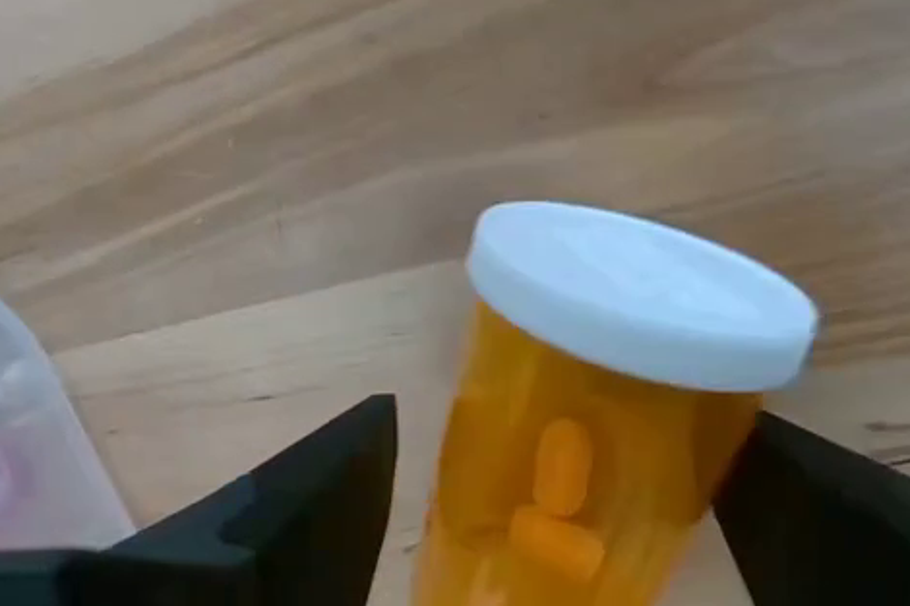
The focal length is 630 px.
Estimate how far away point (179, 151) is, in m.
0.125
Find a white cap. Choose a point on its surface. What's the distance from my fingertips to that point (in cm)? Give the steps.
Where the fingertips would meet: at (558, 419), depth ≈ 10.9 cm
White cap: at (649, 301), depth ≈ 7.6 cm
Ahead = object depth − fingertip depth = 7.6 − 10.9 = -3.3 cm
Right of the fingertips ≈ 0.8 cm
Down from the fingertips ≈ -2.0 cm
Total distance = √(ahead² + right² + down²) = √((-3.3)² + 0.8² + (-2.0)²) = 3.9 cm
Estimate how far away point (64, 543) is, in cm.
17.0
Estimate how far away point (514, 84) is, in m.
0.105
